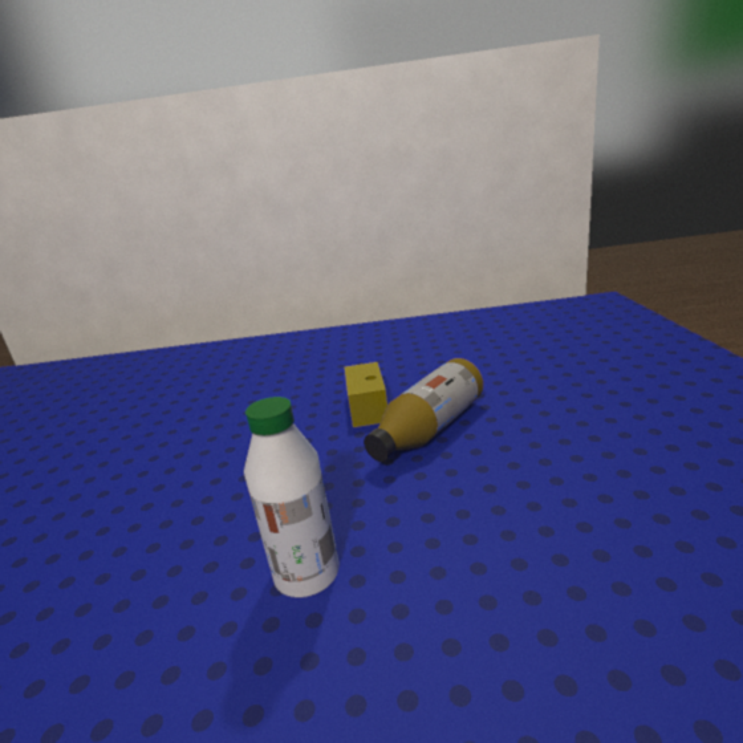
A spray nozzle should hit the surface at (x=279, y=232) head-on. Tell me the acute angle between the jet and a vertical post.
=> 90 degrees
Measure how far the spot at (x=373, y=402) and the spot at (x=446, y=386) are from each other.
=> 3.5 in
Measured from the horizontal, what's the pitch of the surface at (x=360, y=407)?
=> 90 degrees
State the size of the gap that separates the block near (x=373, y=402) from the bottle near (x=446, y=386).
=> 0.9 in
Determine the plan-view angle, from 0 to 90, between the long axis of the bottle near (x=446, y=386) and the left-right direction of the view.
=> 51 degrees
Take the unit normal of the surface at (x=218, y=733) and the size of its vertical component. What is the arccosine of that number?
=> 0 degrees
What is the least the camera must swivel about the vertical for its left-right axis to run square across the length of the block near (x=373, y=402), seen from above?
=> 3 degrees
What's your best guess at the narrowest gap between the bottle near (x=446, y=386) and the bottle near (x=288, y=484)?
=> 4.1 in
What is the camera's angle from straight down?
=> 67 degrees
